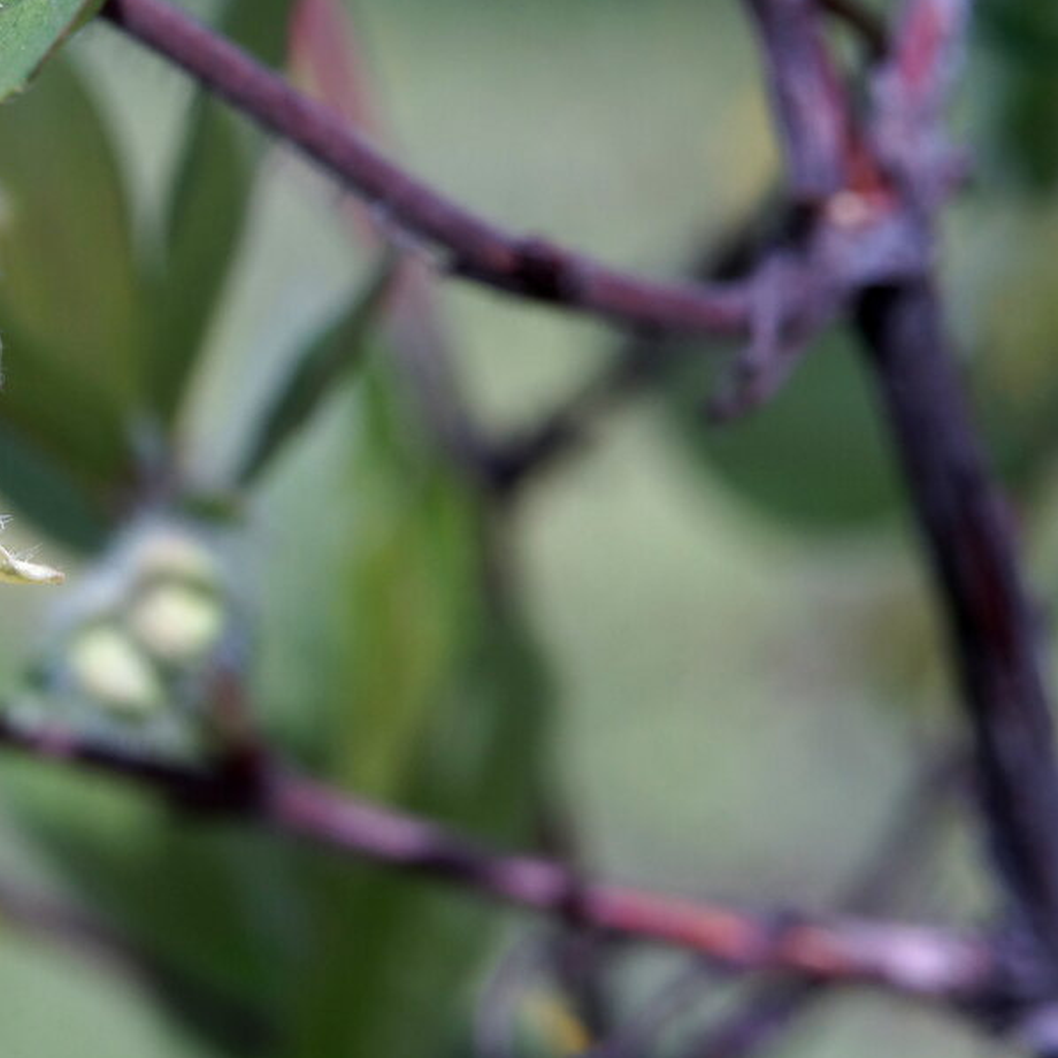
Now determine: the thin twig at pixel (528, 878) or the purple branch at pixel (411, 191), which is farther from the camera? thin twig
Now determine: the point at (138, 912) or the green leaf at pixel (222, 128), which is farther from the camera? point at (138, 912)
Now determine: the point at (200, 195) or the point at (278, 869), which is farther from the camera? point at (278, 869)
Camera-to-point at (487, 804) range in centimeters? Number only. 18.2
